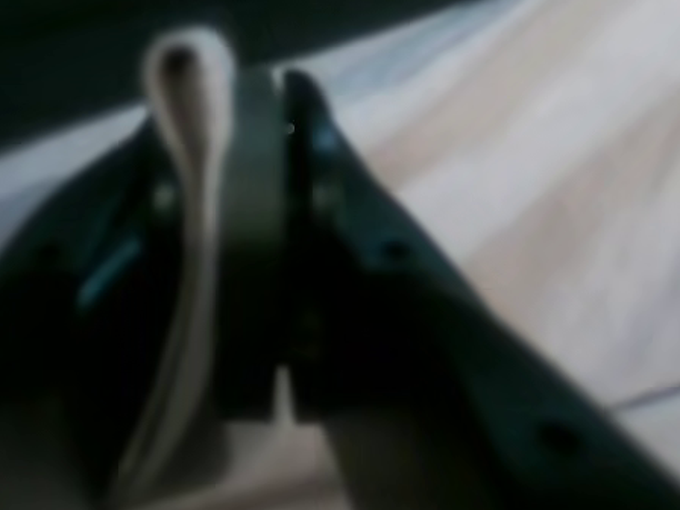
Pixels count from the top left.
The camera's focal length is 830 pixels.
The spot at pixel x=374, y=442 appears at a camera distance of 8.8 cm.
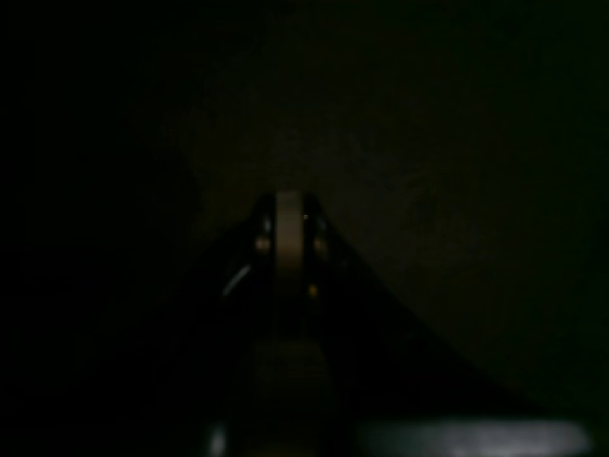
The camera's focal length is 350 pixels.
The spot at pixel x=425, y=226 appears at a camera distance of 15.7 cm.
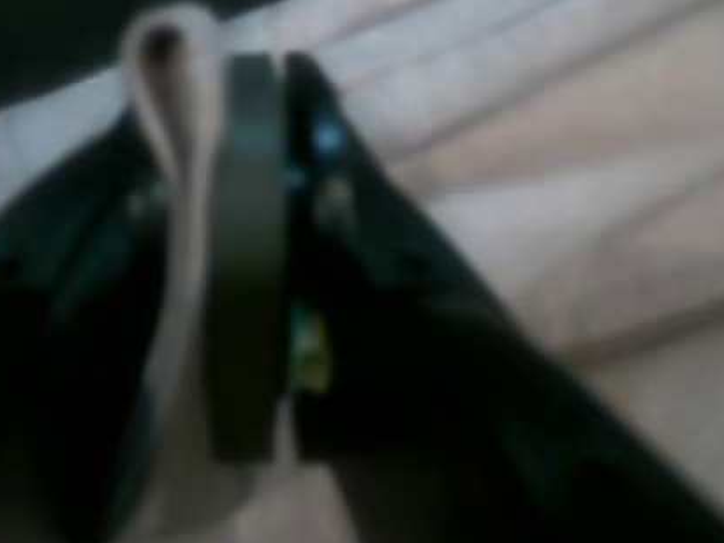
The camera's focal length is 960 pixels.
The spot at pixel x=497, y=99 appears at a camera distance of 17.1 cm.
